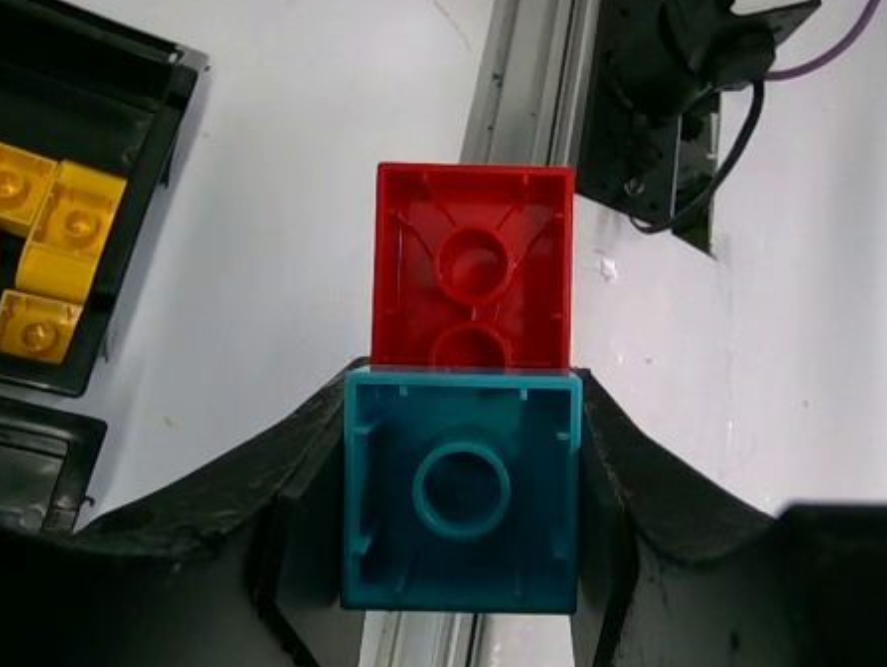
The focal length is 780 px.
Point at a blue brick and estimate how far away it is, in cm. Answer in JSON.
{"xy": [488, 462], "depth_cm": 9.5}
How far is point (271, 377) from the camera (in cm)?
38.3
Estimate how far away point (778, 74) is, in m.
0.58
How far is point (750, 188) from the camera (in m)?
0.58
